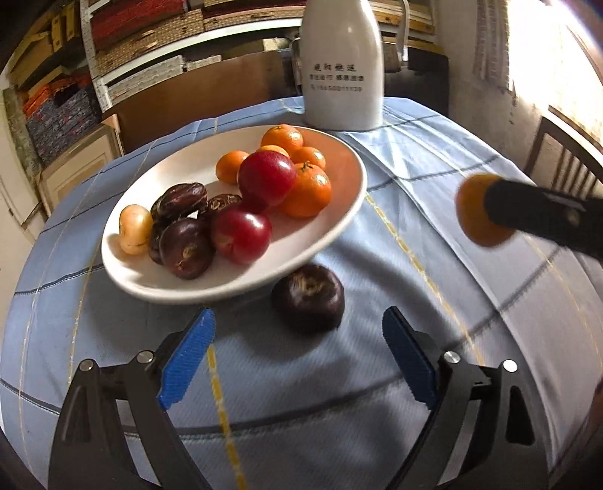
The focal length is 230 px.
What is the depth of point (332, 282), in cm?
13.3
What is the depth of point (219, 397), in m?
0.108
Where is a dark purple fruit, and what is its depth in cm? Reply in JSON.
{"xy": [308, 300], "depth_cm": 12.6}
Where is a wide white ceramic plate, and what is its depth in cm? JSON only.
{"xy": [298, 240], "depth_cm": 16.8}
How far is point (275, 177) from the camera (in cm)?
13.6
